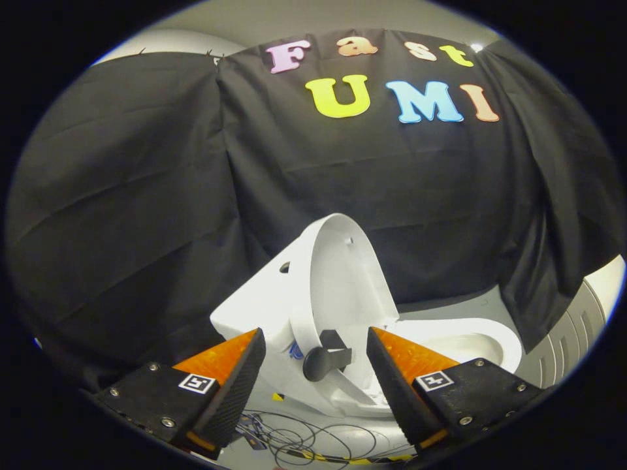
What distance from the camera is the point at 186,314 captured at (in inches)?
28.78

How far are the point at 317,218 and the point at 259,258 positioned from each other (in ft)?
1.392

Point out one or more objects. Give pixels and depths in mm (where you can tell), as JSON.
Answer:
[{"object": "white ribbed panel", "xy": [575, 332]}, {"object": "tank", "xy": [252, 307]}, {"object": "black knob handle", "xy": [324, 358]}, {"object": "white toilet", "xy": [470, 339], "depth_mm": 350}]

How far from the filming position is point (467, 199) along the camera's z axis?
35.75 inches

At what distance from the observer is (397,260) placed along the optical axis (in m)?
1.078

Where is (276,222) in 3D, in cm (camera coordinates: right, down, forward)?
(-19.3, -7.3, 110.7)

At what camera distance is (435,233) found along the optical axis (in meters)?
0.996

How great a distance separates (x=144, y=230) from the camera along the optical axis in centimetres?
65.0

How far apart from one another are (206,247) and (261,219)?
0.347 m

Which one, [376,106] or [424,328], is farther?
[376,106]

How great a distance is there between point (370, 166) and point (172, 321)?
1.200 m

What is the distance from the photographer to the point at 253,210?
1115 millimetres

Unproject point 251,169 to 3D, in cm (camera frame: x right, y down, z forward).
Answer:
(-33.2, -40.6, 107.1)

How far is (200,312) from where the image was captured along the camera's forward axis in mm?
798

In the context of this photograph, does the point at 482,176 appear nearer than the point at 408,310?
Yes

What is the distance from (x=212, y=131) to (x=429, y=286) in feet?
5.302

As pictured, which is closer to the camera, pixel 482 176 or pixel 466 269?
pixel 482 176

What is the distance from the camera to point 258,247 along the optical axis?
1.184 metres
